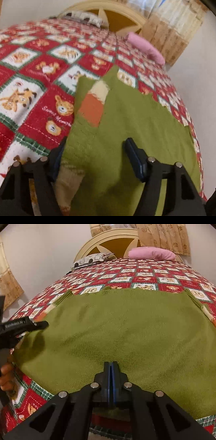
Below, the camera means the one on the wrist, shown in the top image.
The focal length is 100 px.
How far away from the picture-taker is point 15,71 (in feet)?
0.409

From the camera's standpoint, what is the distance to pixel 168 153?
159mm

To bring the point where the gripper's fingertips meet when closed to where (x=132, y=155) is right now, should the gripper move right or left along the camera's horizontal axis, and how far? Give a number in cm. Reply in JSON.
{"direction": "right", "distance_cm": 3.8}

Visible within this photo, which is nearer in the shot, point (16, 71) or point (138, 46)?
point (16, 71)

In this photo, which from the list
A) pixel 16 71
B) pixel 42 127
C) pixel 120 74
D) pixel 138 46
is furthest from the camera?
pixel 138 46

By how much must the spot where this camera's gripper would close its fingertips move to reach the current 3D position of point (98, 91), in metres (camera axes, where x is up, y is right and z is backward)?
(0.067, 0.000, -0.024)

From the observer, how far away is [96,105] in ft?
0.432

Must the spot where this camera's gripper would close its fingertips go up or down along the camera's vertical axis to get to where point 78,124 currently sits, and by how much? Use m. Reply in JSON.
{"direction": "up", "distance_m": 0.024}

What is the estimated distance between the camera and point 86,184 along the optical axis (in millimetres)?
71

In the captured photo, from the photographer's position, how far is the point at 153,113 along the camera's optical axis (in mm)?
215

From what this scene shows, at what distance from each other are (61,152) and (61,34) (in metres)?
0.485

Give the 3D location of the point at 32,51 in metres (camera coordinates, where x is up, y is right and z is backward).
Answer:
(0.152, -0.190, -0.176)

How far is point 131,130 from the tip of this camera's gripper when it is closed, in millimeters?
49

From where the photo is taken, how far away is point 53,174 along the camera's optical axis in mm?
54

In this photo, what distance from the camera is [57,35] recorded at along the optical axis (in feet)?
1.035

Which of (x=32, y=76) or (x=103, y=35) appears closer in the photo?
(x=32, y=76)

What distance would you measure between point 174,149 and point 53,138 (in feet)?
0.767

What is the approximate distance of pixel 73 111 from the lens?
5.39 inches

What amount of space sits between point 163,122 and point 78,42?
1.322 ft

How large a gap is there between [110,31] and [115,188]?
1.694 metres

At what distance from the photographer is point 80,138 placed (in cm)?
9.5

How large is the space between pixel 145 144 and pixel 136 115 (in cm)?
5.3

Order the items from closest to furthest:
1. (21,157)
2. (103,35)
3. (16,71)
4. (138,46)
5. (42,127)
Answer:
(21,157)
(42,127)
(16,71)
(103,35)
(138,46)

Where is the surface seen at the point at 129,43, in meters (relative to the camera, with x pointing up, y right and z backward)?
(0.690, 0.250, -0.912)

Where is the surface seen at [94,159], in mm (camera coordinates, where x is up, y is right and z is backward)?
(-50, -12, -90)

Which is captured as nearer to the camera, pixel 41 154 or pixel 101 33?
pixel 41 154

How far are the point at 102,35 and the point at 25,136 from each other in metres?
0.856
